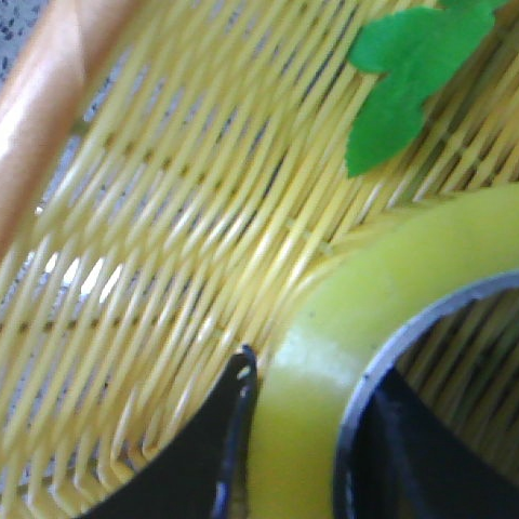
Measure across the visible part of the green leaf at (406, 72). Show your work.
True size ≈ 2.6 cm
Edges: (356, 38), (435, 92)
Size in pixels = √((435 - 356)² + (92 - 38)²) = 96 px
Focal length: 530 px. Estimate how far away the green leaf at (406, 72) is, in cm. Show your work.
Depth = focal length · true size / size in pixels = 530 · 2.6 / 96 = 14.4 cm
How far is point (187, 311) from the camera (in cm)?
14.3
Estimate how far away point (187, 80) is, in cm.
11.3
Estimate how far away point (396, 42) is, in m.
0.140
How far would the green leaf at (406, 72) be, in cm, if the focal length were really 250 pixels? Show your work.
Depth = focal length · true size / size in pixels = 250 · 2.6 / 96 = 6.8 cm
